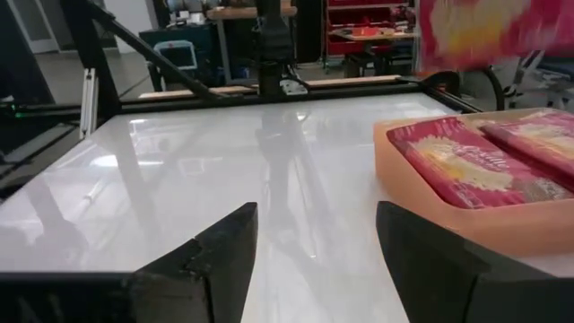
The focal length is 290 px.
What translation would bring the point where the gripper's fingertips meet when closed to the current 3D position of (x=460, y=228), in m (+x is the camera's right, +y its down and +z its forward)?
(0.127, 0.034, 0.121)

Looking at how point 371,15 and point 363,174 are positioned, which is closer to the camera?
point 363,174

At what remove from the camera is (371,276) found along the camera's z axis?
251 millimetres

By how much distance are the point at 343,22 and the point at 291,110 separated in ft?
11.527

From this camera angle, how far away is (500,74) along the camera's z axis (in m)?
3.166

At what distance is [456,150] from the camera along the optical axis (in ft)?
1.010

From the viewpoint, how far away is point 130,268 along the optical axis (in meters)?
0.268

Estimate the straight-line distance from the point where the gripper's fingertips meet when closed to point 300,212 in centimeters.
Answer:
22.7

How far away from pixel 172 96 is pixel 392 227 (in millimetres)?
693

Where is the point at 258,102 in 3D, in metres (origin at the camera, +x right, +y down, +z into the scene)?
(-0.067, -0.136, 0.656)

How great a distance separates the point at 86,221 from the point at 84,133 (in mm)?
305

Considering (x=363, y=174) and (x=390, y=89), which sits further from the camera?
(x=390, y=89)

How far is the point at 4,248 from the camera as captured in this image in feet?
0.961

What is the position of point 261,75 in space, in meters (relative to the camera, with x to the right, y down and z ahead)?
(-0.059, -0.193, 0.642)

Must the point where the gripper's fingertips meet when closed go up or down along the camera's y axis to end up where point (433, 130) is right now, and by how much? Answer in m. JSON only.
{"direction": "up", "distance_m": 0.058}

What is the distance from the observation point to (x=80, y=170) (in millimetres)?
426

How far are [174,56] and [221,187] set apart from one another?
2356mm

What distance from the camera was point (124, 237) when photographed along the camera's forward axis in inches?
11.97

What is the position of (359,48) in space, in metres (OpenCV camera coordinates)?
(0.757, -1.225, 3.076)

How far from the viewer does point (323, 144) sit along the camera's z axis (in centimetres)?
47.8

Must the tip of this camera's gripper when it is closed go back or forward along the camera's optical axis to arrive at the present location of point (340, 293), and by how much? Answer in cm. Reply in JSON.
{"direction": "forward", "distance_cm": 12.8}

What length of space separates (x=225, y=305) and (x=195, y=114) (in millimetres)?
606

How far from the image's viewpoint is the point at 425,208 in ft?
0.858

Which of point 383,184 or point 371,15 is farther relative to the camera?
point 371,15

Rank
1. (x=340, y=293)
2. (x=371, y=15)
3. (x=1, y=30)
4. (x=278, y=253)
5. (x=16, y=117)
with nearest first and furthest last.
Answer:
1. (x=340, y=293)
2. (x=278, y=253)
3. (x=16, y=117)
4. (x=1, y=30)
5. (x=371, y=15)

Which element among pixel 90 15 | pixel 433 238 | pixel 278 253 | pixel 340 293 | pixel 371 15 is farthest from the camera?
pixel 371 15
